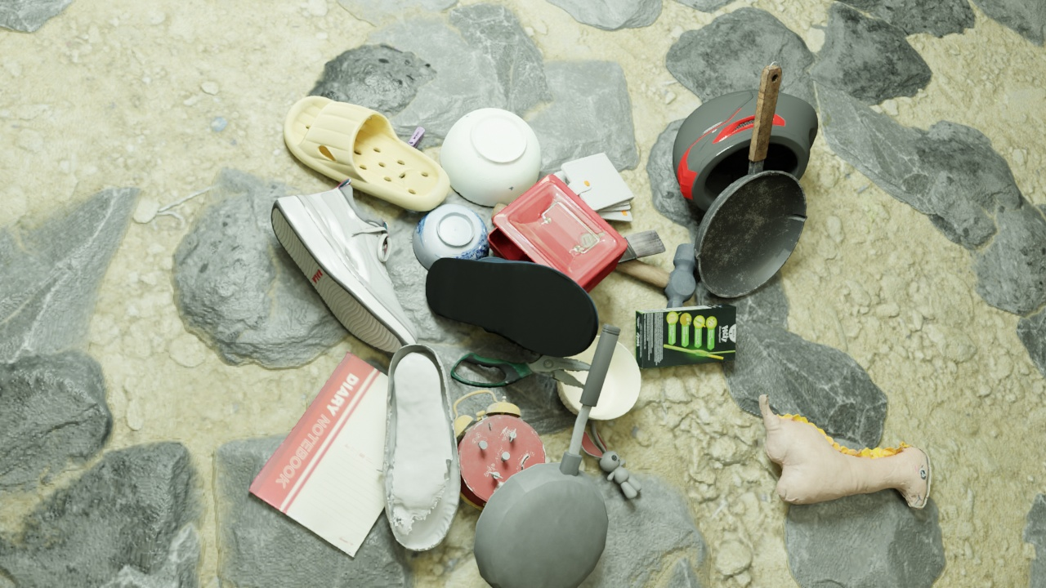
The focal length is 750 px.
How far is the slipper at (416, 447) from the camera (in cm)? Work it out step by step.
Opposite edges: (421, 344), (421, 551)
Actual size across the view: about 25.4 cm
Size in pixels = 551 - 344 = 207 px
Depth = focal length * actual size / size in pixels = 750 * 25.4 / 207 = 92.0 cm
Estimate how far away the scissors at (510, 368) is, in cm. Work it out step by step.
Opposite edges: (452, 366), (586, 371)
Actual size across the view: about 17.9 cm
Size in pixels = sqrt((586 - 452)^2 + (371 - 366)^2) = 134 px
Depth = focal length * actual size / size in pixels = 750 * 17.9 / 134 = 100.2 cm
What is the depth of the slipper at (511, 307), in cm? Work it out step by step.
Opposite edges: (430, 267), (597, 331)
Actual size across the view: about 23.6 cm
Size in pixels = sqrt((597 - 430)^2 + (331 - 267)^2) = 179 px
Depth = focal length * actual size / size in pixels = 750 * 23.6 / 179 = 98.9 cm
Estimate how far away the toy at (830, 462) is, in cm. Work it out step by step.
Opposite edges: (764, 444), (927, 501)
Actual size across the view: about 24.8 cm
Size in pixels = sqrt((927 - 764)^2 + (501 - 444)^2) = 173 px
Depth = focal length * actual size / size in pixels = 750 * 24.8 / 173 = 107.5 cm
